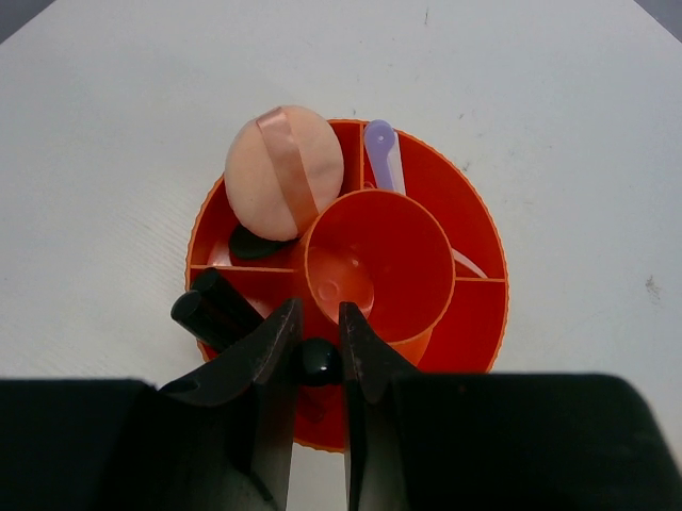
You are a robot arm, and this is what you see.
Input: Could you tell me how far apart the spot at <458, 340> and the spot at <361, 172> really are?
Options: 48 millimeters | 99 millimeters
Output: 99 millimeters
Input: What's the camera's distance to the spot at <371, 31>?
Options: 321 millimeters | 85 millimeters | 165 millimeters | 44 millimeters
Output: 321 millimeters
Input: From this vantage point, how far off is the spot at <143, 21>?
Options: 737 millimeters | 450 millimeters | 275 millimeters | 1206 millimeters
Output: 275 millimeters
